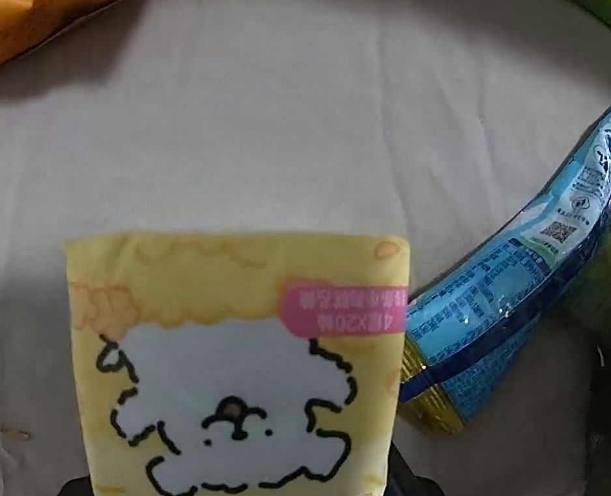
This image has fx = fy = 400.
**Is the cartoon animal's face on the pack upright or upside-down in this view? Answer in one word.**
Upside-down

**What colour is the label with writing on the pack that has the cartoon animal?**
Pink with white writing

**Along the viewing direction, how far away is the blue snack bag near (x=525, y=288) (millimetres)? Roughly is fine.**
103

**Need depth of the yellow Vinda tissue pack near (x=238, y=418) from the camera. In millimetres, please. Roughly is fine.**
61

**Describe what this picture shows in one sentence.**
A yellow pack with a fluffy white cartoon animal on it is at the gripper, in front of a pale cloth-covered surface with a shiny blue packet lying to the right.

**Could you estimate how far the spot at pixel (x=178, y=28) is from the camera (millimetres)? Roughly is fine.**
111

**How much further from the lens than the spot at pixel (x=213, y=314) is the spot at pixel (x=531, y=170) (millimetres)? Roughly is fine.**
66

